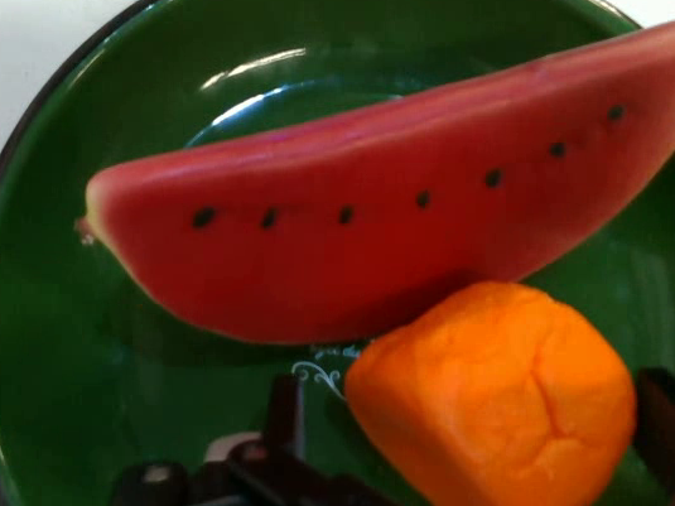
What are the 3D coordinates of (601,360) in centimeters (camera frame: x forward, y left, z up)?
(17.8, -6.1, -2.5)

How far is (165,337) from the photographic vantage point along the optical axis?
23.0cm

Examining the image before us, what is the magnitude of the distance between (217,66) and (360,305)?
100mm

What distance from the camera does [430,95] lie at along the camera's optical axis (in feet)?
0.55

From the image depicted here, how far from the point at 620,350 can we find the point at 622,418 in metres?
0.06

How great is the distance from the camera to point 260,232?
6.71 inches

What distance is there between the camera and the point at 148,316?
0.23 meters

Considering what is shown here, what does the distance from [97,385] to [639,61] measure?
166 millimetres

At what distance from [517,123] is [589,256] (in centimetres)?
8.9

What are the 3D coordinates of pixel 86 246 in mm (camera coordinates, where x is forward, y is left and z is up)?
(233, 77, 2)

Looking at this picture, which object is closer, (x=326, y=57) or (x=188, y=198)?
(x=188, y=198)

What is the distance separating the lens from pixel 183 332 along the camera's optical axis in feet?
0.76

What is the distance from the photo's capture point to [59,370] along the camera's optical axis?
216mm

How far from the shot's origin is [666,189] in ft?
0.79

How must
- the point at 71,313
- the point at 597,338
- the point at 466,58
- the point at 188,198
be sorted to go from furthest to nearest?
the point at 466,58 > the point at 71,313 > the point at 597,338 > the point at 188,198

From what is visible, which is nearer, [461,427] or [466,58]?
[461,427]

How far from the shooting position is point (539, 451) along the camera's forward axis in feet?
0.55

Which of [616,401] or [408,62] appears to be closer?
[616,401]

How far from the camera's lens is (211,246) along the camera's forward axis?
16.9cm

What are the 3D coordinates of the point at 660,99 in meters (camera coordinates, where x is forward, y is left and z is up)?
(0.180, -0.075, 0.036)

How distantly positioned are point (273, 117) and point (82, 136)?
62 millimetres

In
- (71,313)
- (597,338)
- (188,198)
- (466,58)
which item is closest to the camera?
(188,198)
